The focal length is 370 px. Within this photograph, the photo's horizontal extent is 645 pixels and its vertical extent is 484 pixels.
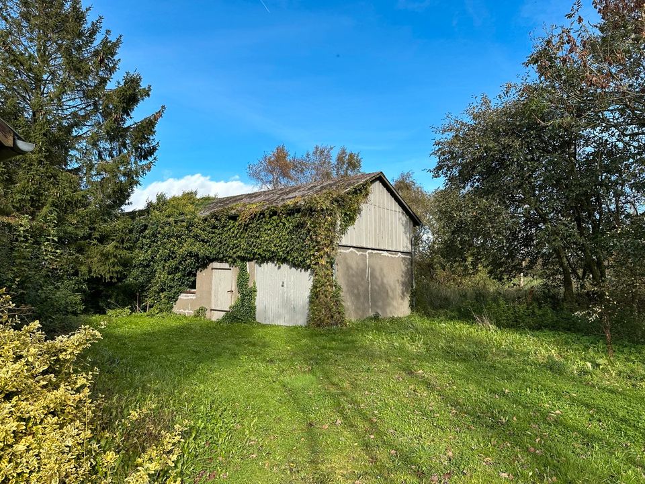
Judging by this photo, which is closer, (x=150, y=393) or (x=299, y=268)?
(x=150, y=393)

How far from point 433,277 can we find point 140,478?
66.6 ft

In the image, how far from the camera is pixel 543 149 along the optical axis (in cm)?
1157

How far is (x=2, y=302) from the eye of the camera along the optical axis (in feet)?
10.7

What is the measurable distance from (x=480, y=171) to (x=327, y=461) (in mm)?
11038

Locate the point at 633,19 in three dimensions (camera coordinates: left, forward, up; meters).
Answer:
(-6.81, 8.16, 4.88)

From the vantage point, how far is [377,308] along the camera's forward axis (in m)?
13.3

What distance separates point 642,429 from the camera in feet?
14.0

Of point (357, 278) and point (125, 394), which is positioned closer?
point (125, 394)

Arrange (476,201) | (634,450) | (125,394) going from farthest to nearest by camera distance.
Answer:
(476,201)
(125,394)
(634,450)

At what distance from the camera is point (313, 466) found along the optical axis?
3.64 metres

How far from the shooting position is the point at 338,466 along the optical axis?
3.63 m

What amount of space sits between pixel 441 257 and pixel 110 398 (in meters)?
12.6

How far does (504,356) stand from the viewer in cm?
754

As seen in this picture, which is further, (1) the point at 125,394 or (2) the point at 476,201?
(2) the point at 476,201

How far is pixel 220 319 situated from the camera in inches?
543

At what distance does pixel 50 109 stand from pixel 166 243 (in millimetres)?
6301

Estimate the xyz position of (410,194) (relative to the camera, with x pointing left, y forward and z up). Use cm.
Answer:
(-677, 2872, 366)

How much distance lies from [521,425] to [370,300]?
8.68 meters

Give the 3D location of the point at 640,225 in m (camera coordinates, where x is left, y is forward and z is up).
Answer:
(-7.82, 9.15, 0.40)

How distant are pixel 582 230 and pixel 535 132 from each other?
11.1ft

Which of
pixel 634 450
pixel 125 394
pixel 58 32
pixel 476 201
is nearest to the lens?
pixel 634 450

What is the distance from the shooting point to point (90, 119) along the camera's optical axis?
1458 cm
